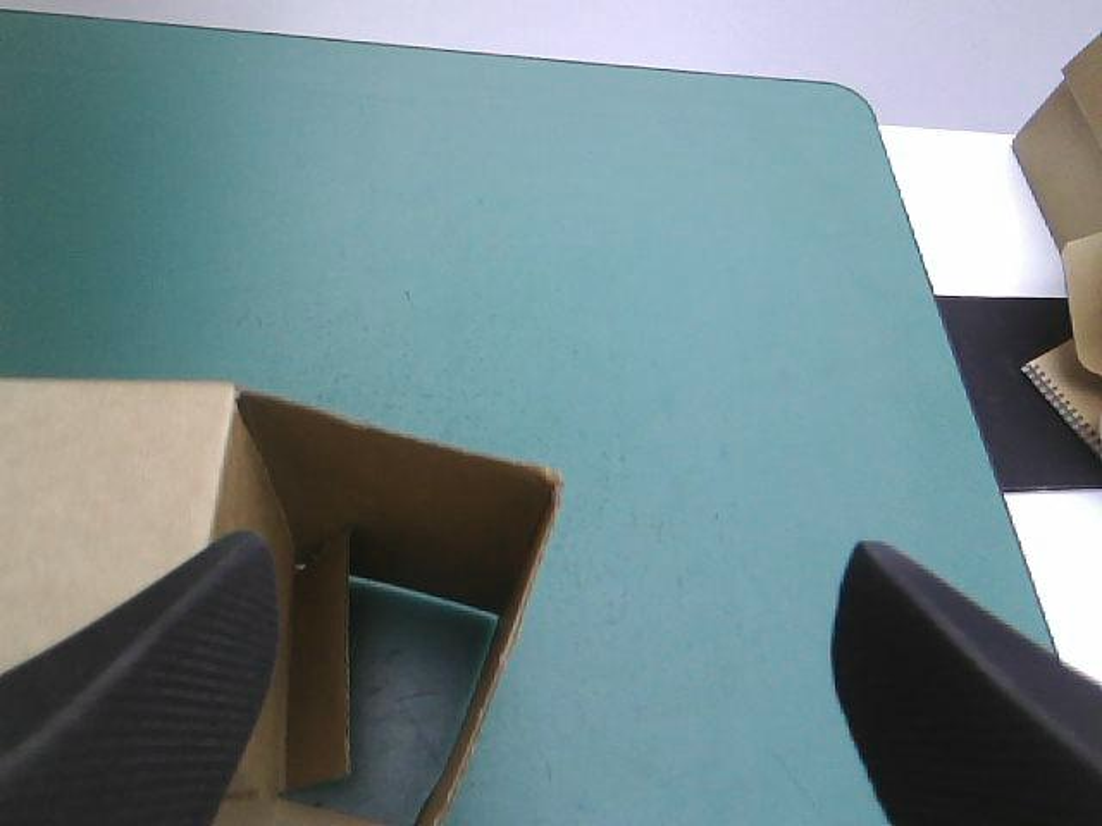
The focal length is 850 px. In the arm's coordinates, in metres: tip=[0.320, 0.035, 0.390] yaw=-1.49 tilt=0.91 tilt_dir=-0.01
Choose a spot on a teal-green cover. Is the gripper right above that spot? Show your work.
Teal-green cover: pixel (632, 279)
Going straight down, the gripper lands at: (464, 795)
Gap right in the picture: about 0.088 m
Gap up in the picture: about 0.299 m
Picture right, in the arm's axes = (cos(yaw), sin(yaw)) = (cos(-1.49), sin(-1.49)) = (0.081, -0.997)
Picture up, in the arm's axes = (-sin(yaw), cos(yaw)) = (0.997, 0.081)
Move = gap right * picture right + gap up * picture up = 0.088 * (0.081, -0.997) + 0.299 * (0.997, 0.081) = (0.305, -0.064) m
Target = tip + move = (0.320, 0.035) + (0.305, -0.064) = (0.625, -0.029) m
Length of the move = sqrt(0.305^2 + (-0.064)^2) = 0.312 m
Lined up (within 0.02 m)? 0.312 >= 0.02, so no
